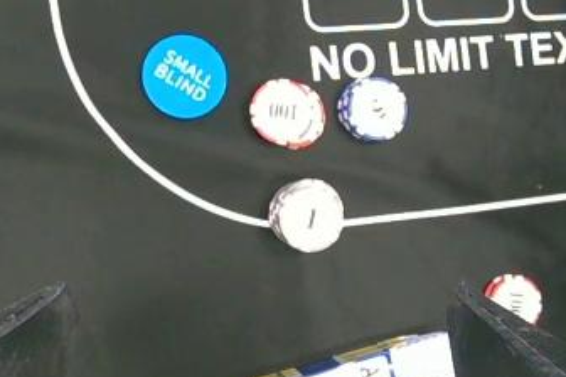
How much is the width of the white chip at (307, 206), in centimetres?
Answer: approximately 4.4cm
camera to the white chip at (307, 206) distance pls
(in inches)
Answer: approximately 15.5in
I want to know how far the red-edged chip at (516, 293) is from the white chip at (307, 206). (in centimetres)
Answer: approximately 16.3cm
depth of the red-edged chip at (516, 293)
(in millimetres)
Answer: approximately 446mm
